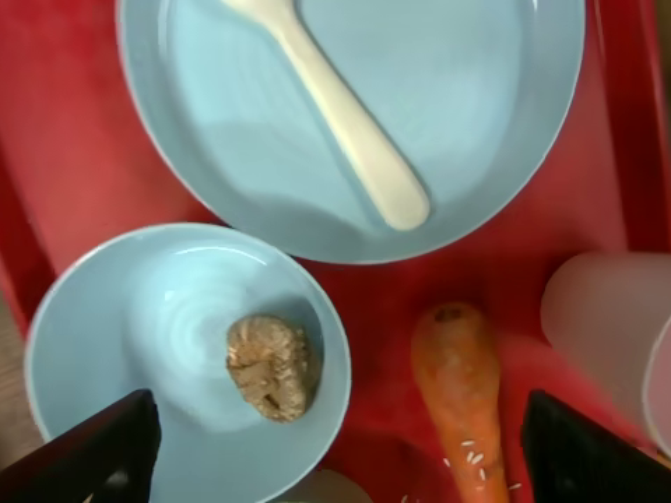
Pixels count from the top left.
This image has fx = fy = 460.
### how far apart pixel (94,417) and pixel (146,21)
[A] 15.9 cm
[B] 8.0 cm
[A]

### Pixel (557,447) is how far from the camera?
[A] 8.0 cm
[B] 15.6 cm
[C] 4.1 cm
[A]

### Tell me the distance between pixel (557,447) and pixel (365,118).
[A] 23.3 cm
[B] 15.6 cm
[C] 35.0 cm
[D] 52.5 cm
[B]

### What's the range from the camera to pixel (221,91)?
[A] 30.7 cm
[B] 12.1 cm
[C] 19.3 cm
[C]

### What is the depth value of pixel (94,417)?
[A] 1.9 cm
[B] 3.8 cm
[C] 15.9 cm
[D] 7.8 cm
[D]

